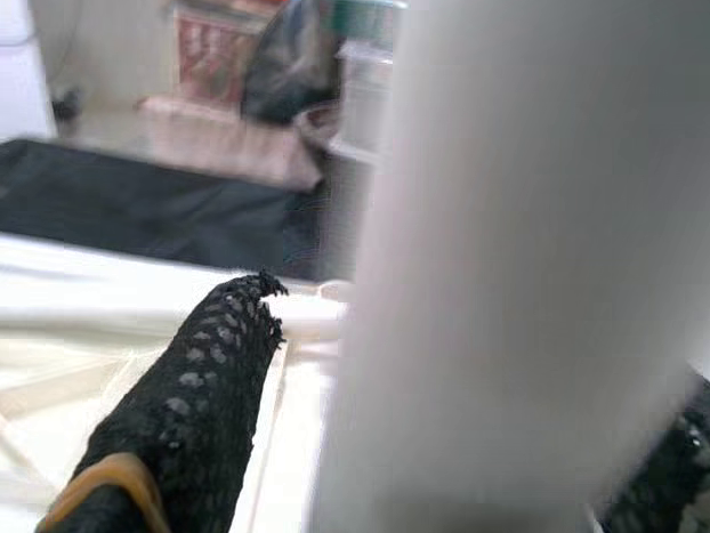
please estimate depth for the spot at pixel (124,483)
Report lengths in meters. Close to 0.055 m.
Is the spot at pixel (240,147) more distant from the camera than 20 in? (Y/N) Y
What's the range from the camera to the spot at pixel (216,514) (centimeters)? Approximately 6.1 cm.
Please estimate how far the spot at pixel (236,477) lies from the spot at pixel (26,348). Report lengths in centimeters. 39.2 cm or so.
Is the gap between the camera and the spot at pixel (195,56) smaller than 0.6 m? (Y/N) N
